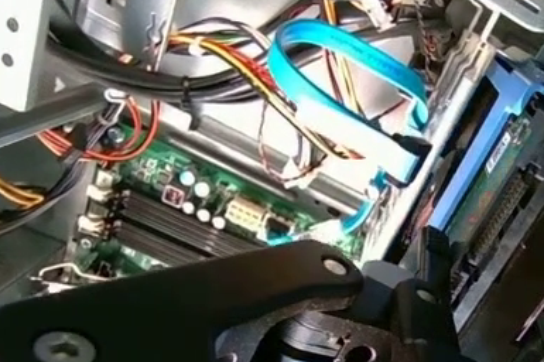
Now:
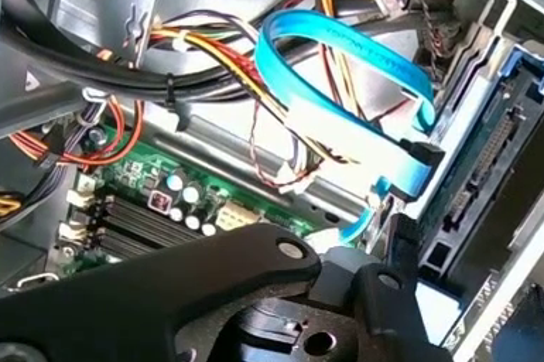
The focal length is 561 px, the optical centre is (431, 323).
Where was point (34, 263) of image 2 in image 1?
[54, 254]
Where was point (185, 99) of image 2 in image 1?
[200, 100]
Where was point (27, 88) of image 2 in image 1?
[55, 90]
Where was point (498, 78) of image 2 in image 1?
[480, 80]
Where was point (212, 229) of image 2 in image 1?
[222, 222]
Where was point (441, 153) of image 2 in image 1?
[429, 146]
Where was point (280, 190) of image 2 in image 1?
[285, 185]
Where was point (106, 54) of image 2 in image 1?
[127, 58]
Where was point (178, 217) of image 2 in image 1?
[190, 210]
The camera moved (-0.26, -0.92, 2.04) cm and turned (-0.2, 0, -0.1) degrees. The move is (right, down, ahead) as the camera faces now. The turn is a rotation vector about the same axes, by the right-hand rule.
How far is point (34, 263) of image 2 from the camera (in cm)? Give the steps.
In image 1: (54, 254)
Lens distortion: too large to triangulate
Estimated depth ≈ 31.4 cm
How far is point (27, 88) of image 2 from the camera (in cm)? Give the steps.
In image 1: (55, 90)
Lens distortion: too large to triangulate
Estimated depth ≈ 22.3 cm
